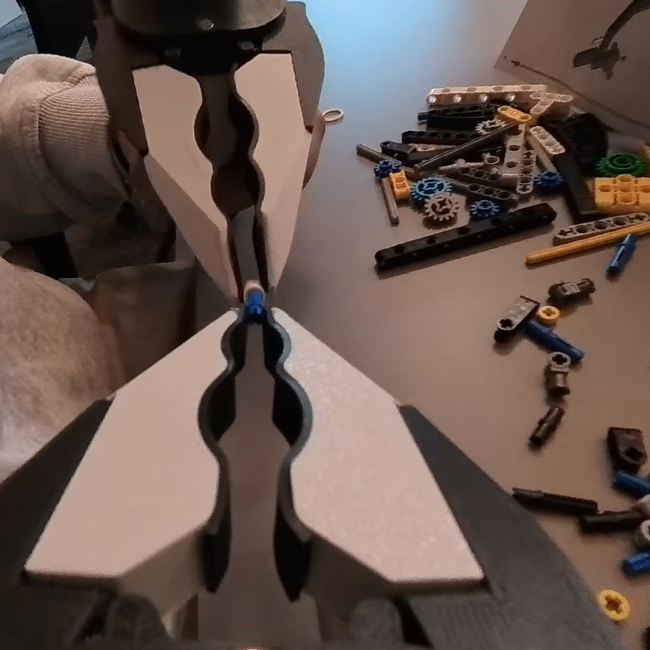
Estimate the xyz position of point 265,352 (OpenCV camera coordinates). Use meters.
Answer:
(-0.017, 0.008, 0.126)

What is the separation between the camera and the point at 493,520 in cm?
7.4

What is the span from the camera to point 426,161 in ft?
0.943

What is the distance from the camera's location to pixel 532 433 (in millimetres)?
184

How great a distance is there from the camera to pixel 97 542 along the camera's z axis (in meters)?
0.062

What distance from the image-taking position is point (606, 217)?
25.2 centimetres

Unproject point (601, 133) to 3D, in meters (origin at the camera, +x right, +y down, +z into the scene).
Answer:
(0.144, -0.101, 0.287)

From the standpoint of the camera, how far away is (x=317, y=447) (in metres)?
0.084

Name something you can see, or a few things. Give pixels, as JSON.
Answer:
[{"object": "blue pin", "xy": [253, 306]}]

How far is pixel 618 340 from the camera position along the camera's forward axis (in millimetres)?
207

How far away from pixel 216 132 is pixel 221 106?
12mm

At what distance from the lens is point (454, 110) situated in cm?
32.7
